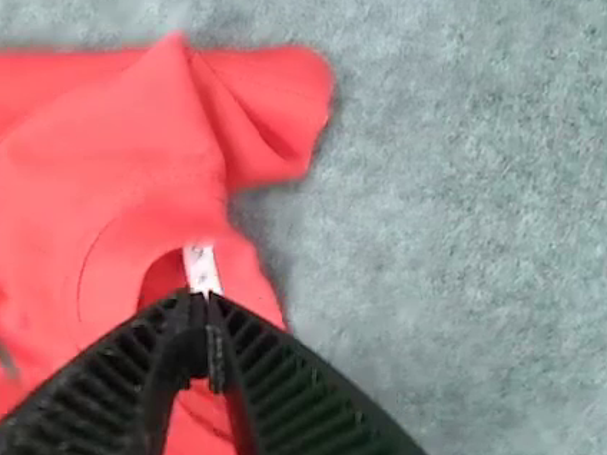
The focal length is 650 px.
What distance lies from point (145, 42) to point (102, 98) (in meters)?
0.03

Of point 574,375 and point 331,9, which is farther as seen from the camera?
point 574,375

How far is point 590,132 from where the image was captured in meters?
0.23

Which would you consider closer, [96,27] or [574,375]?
[96,27]

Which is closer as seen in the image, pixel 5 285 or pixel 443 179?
pixel 5 285

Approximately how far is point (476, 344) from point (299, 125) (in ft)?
0.35

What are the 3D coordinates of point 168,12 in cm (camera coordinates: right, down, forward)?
(-4.2, -6.7, 19.9)

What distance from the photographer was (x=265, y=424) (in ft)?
0.31

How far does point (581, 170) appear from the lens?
0.23m

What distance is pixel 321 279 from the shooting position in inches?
9.10

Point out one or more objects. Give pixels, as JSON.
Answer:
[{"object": "small white tag", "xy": [199, 268]}]

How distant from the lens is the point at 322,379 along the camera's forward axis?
0.11 m

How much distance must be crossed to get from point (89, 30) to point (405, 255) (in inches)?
5.11

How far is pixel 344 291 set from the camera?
9.19 inches

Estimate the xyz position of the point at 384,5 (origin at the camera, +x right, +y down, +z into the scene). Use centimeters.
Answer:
(2.6, -7.1, 21.0)

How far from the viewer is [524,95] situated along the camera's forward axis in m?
0.23

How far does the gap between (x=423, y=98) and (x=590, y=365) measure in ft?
0.40

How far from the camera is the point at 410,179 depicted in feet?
0.74
